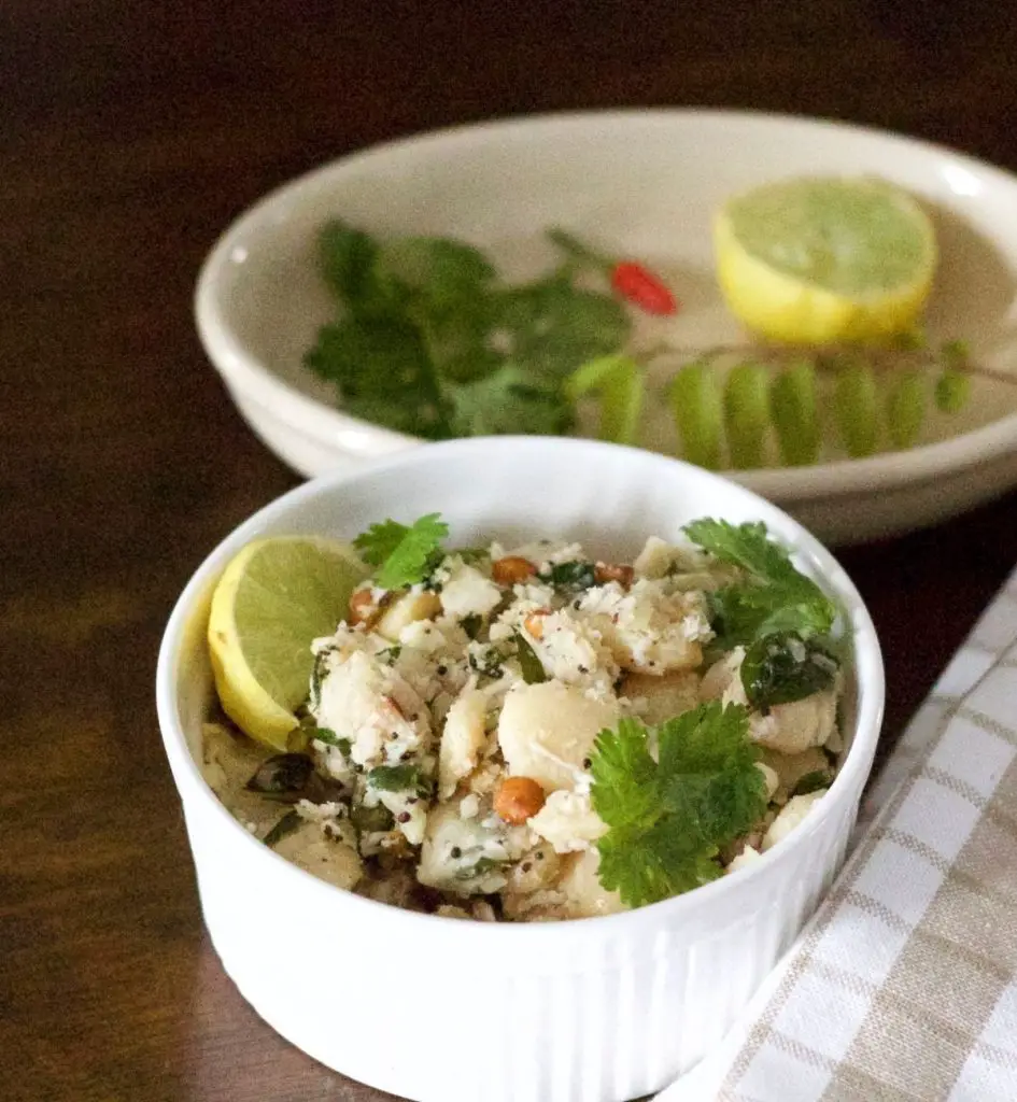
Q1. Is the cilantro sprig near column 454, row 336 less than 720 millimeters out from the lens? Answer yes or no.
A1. yes

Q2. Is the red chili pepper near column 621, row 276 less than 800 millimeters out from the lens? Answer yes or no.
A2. yes

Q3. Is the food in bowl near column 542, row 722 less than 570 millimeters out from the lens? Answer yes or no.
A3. yes

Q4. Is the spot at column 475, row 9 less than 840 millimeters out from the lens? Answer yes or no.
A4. yes

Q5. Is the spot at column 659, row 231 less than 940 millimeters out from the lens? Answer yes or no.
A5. yes

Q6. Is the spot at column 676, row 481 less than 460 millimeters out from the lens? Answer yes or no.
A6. yes

